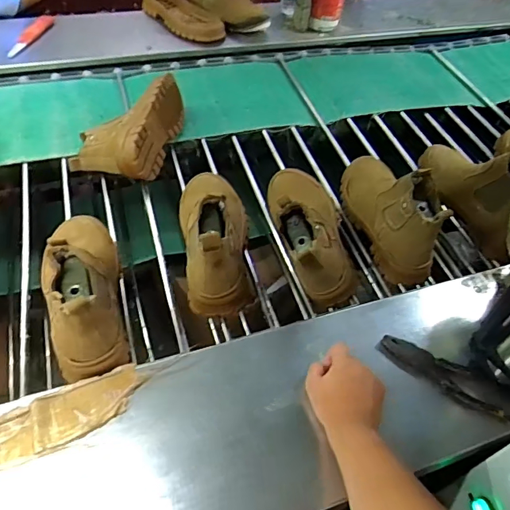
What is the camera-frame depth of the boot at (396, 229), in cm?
79.5
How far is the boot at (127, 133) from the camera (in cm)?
89.9
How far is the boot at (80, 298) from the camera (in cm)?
63.6
